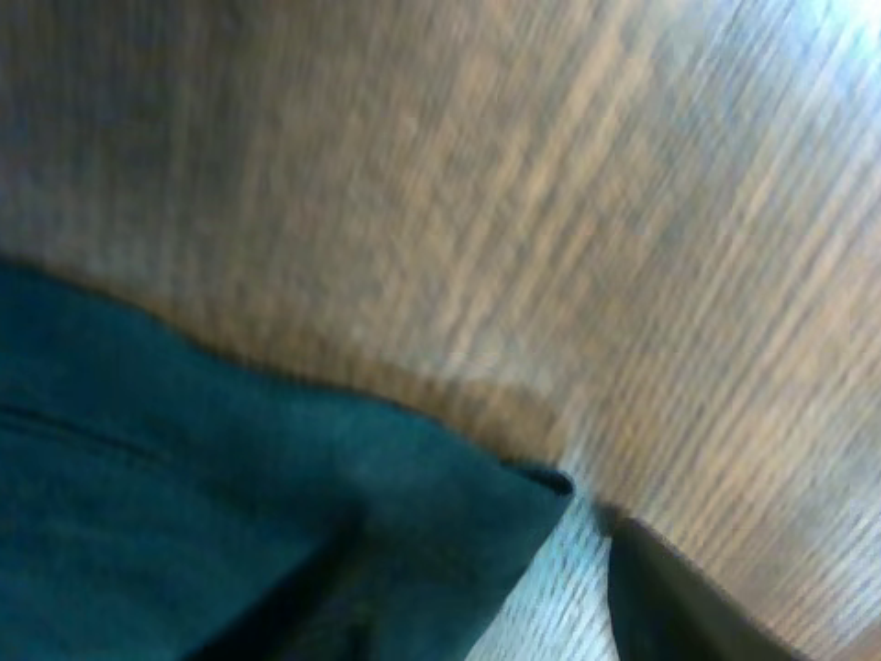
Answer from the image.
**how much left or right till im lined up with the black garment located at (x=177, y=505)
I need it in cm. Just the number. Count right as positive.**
-5

